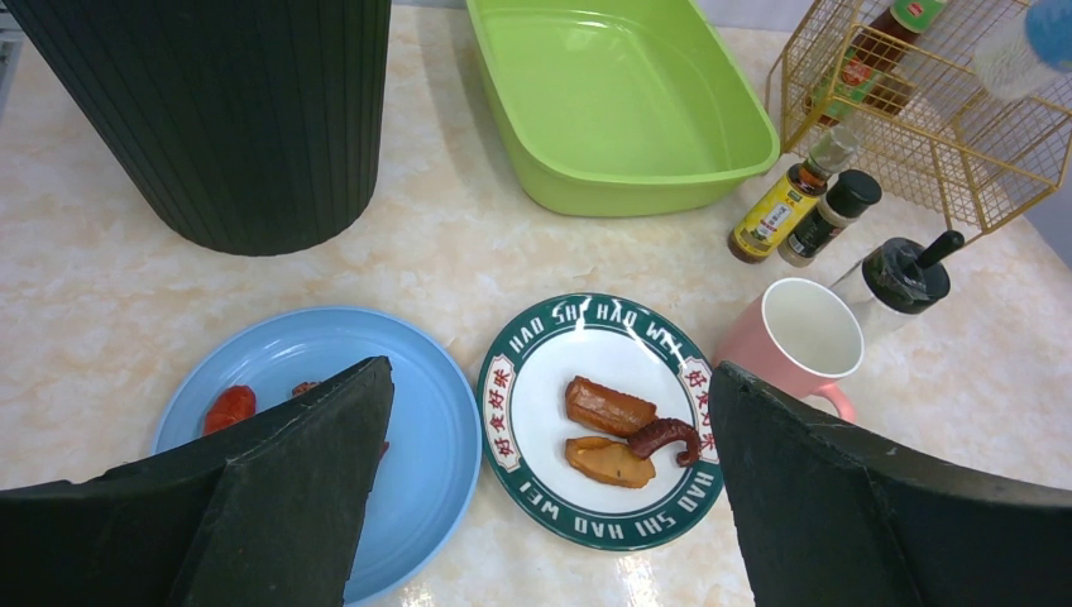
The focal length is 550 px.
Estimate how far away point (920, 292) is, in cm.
42.8
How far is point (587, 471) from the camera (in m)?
0.388
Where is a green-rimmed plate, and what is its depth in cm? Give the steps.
Position in the image: (593, 335)
Endpoints: (583, 294), (612, 549)
Size in the image = √((612 - 583)² + (549 - 294)²) = 257 px
Real size ≈ 19.6 cm
Depth = focal length · real size / size in the image = 550 · 19.6 / 257 = 41.9 cm
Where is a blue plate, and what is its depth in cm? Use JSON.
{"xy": [296, 348], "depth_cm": 38.8}
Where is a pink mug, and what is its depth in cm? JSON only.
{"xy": [794, 335], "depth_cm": 43.7}
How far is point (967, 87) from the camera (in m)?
0.817
